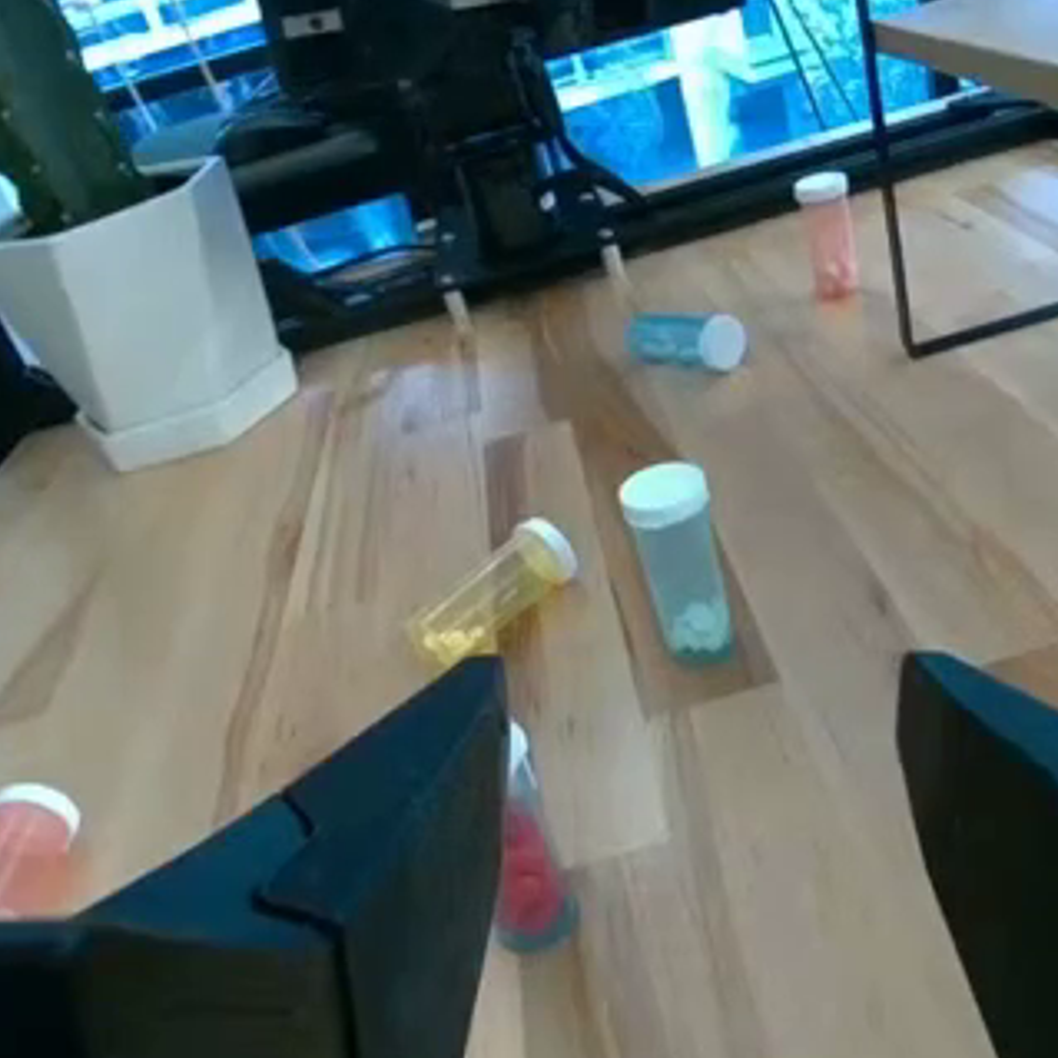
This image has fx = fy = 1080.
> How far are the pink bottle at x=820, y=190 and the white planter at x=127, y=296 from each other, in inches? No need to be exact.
About 15 in, straight-line.
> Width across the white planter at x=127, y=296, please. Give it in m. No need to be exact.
Around 0.12 m, I'd say.
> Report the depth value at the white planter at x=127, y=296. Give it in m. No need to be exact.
I'd say 0.55 m.
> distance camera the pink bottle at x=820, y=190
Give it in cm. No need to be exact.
Close to 58 cm.
